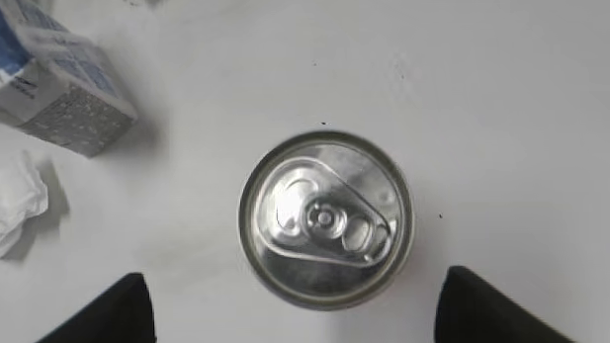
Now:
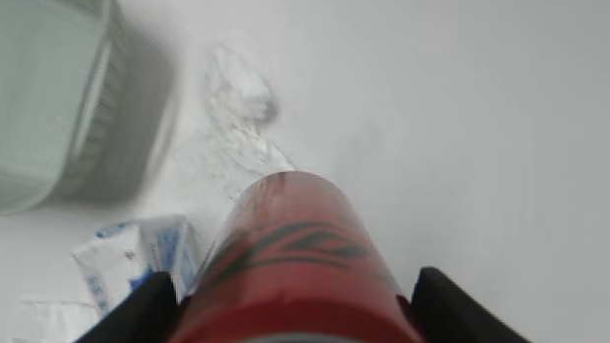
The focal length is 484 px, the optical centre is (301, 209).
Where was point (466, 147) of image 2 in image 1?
out of view
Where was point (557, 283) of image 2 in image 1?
out of view
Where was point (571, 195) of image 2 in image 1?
out of view
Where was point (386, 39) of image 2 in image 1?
out of view
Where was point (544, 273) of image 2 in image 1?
out of view
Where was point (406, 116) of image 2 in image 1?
out of view
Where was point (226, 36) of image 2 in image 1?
out of view
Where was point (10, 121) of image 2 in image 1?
out of view
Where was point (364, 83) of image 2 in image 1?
out of view
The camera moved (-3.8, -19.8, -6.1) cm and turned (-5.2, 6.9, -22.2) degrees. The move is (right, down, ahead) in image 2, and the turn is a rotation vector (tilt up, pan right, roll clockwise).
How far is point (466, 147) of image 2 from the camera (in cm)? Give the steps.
Match in image 1: out of view, so can't triangulate
Depth by eye ≈ 35.2 cm
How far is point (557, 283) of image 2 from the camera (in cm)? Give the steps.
Match in image 1: out of view, so can't triangulate
Depth by eye ≈ 35.6 cm
